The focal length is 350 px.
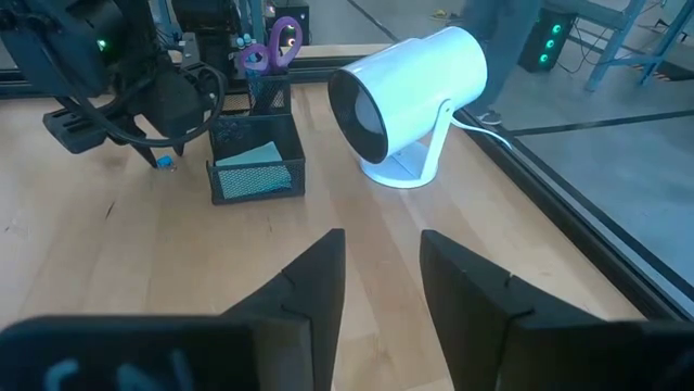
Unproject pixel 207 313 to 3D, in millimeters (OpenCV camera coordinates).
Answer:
(-114, 98, 288)

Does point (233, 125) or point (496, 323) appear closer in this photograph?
point (496, 323)

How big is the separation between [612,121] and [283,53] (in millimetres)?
2865

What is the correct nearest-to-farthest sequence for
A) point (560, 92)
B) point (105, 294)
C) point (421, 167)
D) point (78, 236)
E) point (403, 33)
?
point (105, 294)
point (78, 236)
point (421, 167)
point (560, 92)
point (403, 33)

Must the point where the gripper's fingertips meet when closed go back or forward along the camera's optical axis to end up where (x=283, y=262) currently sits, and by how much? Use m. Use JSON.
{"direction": "forward", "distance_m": 0.224}

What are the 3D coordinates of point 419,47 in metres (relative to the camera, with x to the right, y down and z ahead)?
(0.075, -0.150, 0.359)

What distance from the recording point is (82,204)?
14.63 inches

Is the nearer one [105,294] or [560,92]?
[105,294]

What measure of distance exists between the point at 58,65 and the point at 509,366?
326 millimetres

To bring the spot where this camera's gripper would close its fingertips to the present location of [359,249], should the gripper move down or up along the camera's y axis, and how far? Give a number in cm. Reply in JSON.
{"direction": "down", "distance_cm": 3.6}

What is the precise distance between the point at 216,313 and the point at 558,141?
2436 millimetres

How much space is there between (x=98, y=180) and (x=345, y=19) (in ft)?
12.170

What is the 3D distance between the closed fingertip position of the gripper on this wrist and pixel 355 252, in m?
0.241

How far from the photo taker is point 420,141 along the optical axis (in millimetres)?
458

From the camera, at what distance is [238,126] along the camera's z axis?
444 mm

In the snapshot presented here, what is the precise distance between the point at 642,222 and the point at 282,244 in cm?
199.1

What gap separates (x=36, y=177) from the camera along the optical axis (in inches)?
15.72

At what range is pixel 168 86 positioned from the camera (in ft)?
1.064

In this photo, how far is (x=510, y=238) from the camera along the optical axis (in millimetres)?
375

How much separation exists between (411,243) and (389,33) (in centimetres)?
340.6

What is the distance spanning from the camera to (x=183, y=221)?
0.364 meters

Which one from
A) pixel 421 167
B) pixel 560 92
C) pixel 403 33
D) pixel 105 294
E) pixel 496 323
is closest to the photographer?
pixel 496 323

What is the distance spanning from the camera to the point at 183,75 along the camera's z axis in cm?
33.9

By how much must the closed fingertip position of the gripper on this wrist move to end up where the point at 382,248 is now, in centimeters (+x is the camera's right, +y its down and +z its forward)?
(2.6, 3.5, 24.5)

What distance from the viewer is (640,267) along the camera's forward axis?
331mm

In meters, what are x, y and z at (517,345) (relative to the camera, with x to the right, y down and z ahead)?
(0.028, 0.024, 0.056)

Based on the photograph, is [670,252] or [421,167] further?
[670,252]
